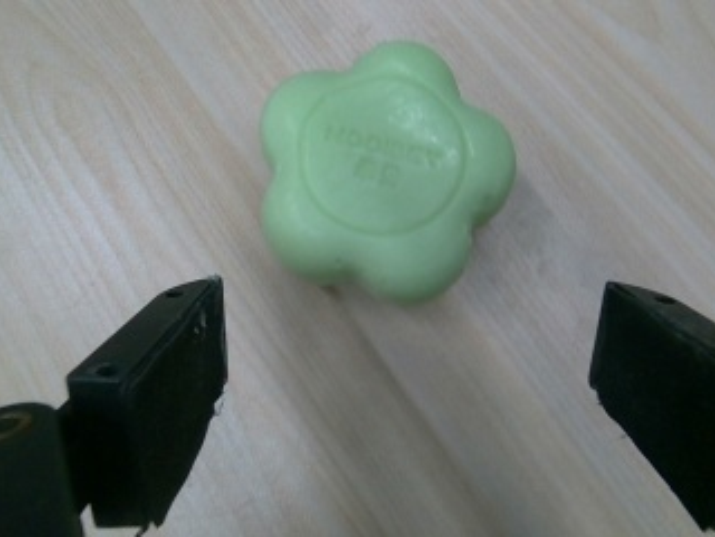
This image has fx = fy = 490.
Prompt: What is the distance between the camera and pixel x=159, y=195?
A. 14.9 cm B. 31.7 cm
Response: A. 14.9 cm

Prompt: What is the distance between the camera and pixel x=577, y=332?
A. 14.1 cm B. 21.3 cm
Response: A. 14.1 cm

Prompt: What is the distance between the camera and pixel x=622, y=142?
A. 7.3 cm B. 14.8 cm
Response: B. 14.8 cm

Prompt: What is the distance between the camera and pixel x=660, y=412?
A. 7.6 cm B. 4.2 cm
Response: A. 7.6 cm

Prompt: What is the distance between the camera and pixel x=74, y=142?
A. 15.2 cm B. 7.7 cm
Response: A. 15.2 cm

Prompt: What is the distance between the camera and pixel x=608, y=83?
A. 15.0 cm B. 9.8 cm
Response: A. 15.0 cm

